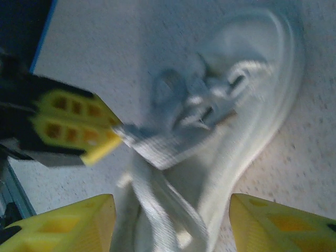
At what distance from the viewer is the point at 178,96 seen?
0.509 feet

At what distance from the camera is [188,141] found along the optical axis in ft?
0.432

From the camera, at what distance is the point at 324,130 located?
0.150m

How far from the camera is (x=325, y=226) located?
6.2cm

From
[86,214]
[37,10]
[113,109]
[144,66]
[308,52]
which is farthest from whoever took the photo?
[37,10]

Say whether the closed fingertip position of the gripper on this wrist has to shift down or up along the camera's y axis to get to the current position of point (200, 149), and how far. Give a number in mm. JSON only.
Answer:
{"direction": "up", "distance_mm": 20}

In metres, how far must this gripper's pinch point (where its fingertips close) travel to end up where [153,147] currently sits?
0.041

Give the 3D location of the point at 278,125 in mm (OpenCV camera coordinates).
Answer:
(87, -2, 161)

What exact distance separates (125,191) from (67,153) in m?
0.052

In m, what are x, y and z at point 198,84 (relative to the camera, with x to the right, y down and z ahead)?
(0.023, -0.034, 0.159)

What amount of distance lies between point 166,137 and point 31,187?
426 mm

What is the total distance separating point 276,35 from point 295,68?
2.7cm

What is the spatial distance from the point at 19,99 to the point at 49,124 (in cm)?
2.2

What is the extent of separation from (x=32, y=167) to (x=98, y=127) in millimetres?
383

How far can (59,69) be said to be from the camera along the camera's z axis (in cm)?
43.4

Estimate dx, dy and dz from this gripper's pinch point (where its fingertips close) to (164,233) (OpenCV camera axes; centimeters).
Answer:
(-0.4, 3.0, 3.3)

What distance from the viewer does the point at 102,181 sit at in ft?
0.952

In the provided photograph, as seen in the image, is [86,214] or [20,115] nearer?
[86,214]

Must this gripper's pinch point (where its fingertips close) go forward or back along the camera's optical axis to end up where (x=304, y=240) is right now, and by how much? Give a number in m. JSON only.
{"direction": "back", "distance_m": 0.035}

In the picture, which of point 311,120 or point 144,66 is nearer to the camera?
point 311,120

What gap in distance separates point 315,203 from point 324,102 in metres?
0.075

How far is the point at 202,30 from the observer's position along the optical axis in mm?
231

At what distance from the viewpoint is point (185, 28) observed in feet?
0.809

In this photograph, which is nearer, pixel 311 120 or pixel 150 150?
pixel 150 150

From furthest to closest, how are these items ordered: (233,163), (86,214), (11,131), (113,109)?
1. (113,109)
2. (233,163)
3. (11,131)
4. (86,214)

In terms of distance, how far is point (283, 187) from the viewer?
160 millimetres

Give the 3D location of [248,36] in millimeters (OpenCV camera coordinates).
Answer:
(56, -65, 144)
